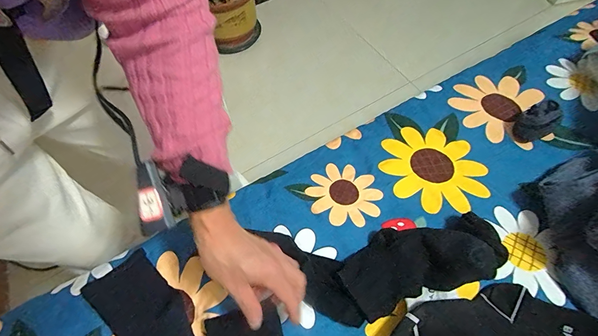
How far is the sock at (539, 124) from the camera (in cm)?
50.7
